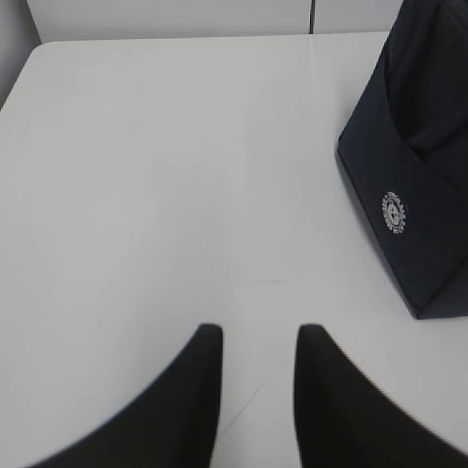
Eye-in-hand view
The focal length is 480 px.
<question>What distance is the bag seen at x=464, y=166 from the robot's fingertips?
Options: 9.4 inches | 20.1 inches | 42.9 inches | 4.4 inches</question>
<answer>9.4 inches</answer>
